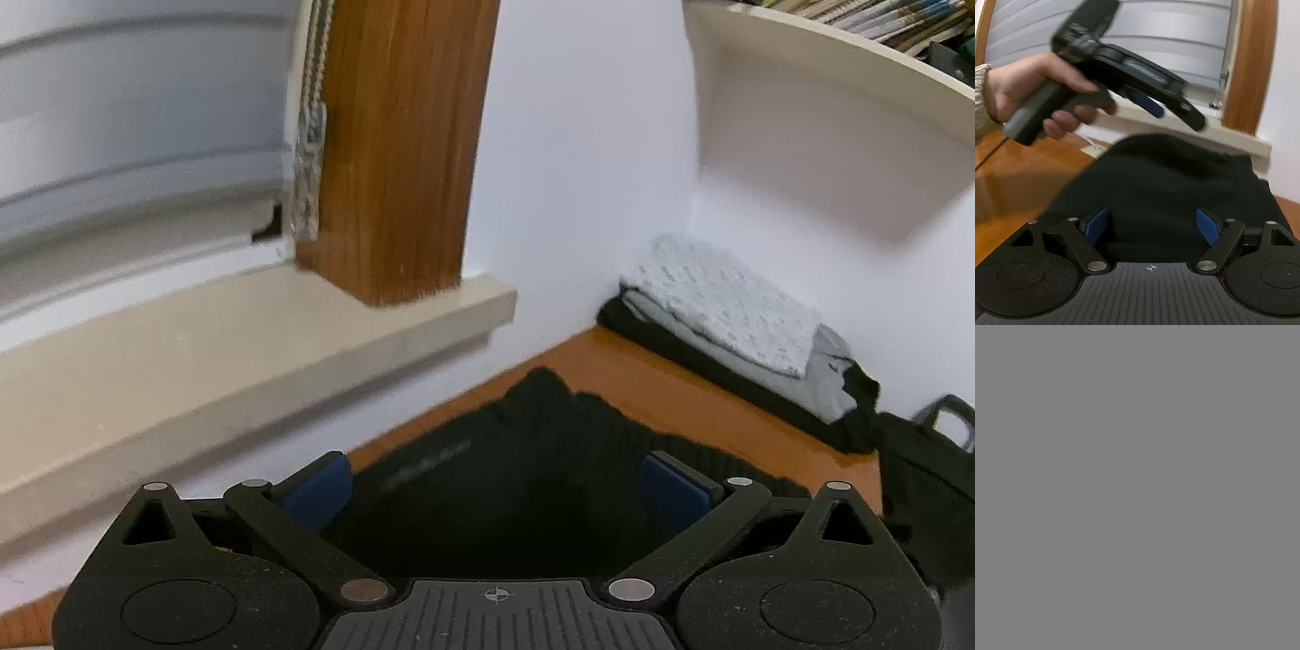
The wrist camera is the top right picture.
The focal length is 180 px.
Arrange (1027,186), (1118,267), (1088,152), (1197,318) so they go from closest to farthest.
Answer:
(1197,318), (1118,267), (1027,186), (1088,152)

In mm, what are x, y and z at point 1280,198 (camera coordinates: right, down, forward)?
(327, 79, 333)

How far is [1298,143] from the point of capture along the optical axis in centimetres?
28.6

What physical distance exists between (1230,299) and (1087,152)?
1.381ft

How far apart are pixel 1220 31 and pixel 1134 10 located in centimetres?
20.0

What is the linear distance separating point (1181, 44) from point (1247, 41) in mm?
143

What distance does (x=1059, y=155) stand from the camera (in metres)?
0.41

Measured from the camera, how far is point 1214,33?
1.019 ft

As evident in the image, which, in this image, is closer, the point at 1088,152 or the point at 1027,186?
the point at 1027,186

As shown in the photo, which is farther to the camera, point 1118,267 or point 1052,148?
point 1052,148

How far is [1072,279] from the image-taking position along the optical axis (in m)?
0.05

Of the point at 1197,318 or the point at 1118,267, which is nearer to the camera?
the point at 1197,318

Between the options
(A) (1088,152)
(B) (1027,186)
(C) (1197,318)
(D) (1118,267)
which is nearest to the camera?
(C) (1197,318)

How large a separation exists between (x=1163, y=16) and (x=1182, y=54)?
10.2cm

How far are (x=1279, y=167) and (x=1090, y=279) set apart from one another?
41.6 cm

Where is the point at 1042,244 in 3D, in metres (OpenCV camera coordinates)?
(-0.040, 0.033, 0.065)

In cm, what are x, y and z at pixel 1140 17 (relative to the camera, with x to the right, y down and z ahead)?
(-0.1, -33.1, 33.1)

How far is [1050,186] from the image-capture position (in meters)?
0.32

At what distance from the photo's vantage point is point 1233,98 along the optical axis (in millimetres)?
305

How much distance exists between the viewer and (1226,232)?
76 mm

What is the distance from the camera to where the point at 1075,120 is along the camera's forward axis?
168 mm

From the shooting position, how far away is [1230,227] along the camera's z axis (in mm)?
80

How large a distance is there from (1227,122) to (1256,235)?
303mm
